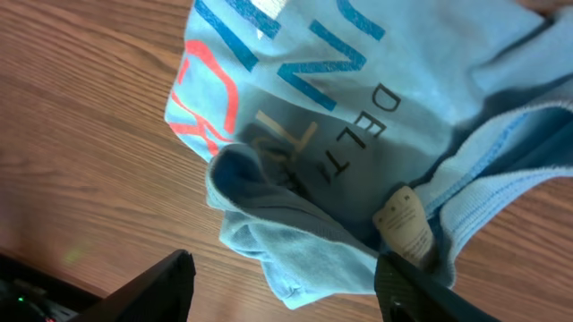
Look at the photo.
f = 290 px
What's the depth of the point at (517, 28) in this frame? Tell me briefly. I'd say 141 millimetres.
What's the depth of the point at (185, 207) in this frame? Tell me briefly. I'd say 279 millimetres.
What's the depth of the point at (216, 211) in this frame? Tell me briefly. I'd say 272 millimetres.
